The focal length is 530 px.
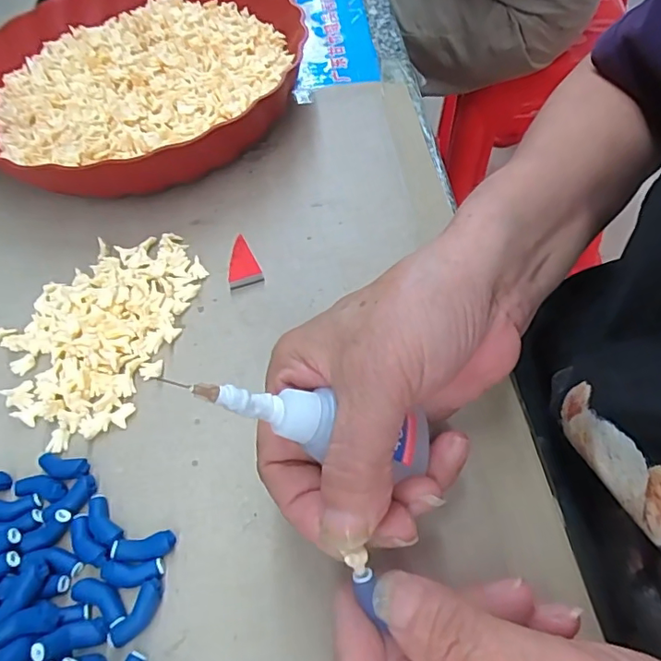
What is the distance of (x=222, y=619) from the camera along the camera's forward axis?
0.690 feet

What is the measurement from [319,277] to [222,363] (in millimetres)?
69

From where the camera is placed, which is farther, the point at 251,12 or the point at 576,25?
the point at 576,25

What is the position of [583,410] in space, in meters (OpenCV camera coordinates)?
(0.100, 0.031, 0.208)

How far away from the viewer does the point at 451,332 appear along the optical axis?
0.180 metres

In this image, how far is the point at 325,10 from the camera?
0.461 m

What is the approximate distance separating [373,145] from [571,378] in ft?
0.686

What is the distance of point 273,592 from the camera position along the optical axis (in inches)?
8.42

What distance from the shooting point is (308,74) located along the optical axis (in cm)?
40.0

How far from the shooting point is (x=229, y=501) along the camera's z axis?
234 mm

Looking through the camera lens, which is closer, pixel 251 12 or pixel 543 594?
pixel 543 594

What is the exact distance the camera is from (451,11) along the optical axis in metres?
0.731

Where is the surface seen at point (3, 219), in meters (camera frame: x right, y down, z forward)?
(-0.205, -0.070, 0.331)

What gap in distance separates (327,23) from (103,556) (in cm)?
43.8

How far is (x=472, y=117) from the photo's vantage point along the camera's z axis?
89.4 centimetres

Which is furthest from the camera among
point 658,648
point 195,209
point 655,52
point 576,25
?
point 576,25

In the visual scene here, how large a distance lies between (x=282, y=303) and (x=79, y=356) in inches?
4.11

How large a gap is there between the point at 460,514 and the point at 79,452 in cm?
17.5

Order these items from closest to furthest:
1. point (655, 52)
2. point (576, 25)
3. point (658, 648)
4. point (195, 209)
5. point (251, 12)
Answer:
point (658, 648) < point (655, 52) < point (195, 209) < point (251, 12) < point (576, 25)

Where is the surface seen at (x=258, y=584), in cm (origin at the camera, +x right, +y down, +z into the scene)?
(-2.8, 9.9, 21.6)

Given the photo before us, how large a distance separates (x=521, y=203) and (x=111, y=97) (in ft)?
0.972

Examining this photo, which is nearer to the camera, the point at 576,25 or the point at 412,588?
the point at 412,588

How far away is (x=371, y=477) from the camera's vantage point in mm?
164
